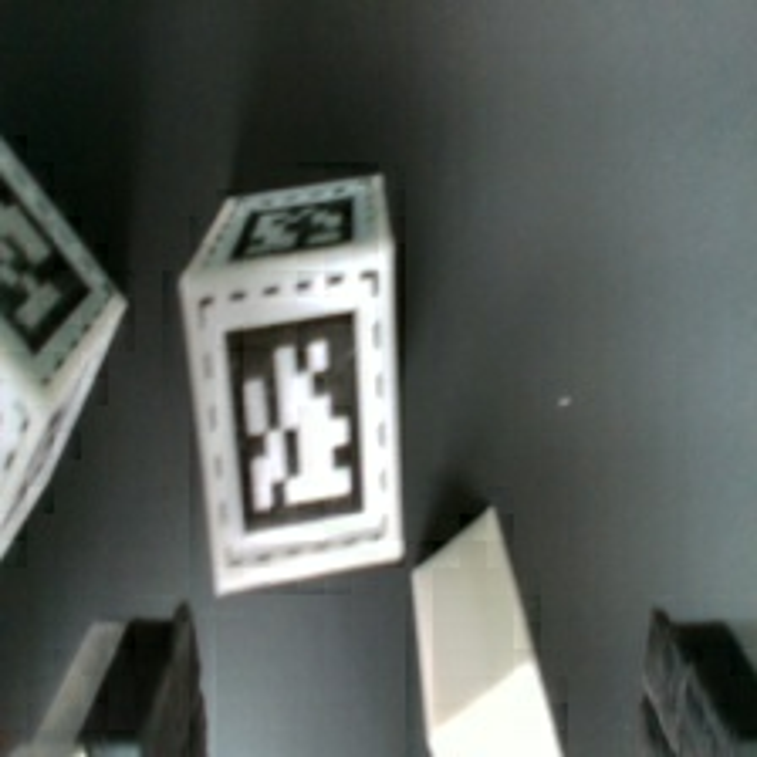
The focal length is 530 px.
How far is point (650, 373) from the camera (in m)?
0.118
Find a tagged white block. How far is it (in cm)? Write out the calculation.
Position in the image: (288, 302)
Edge pixels: (193, 397), (394, 373)
Size in the image = sqrt((394 - 193)^2 + (397 - 373)^2) = 202 px
Real size: about 3.1 cm
Depth = focal length * real size / size in the image = 530 * 3.1 / 202 = 8.1 cm
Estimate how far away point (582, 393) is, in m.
0.118
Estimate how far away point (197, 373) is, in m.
0.081
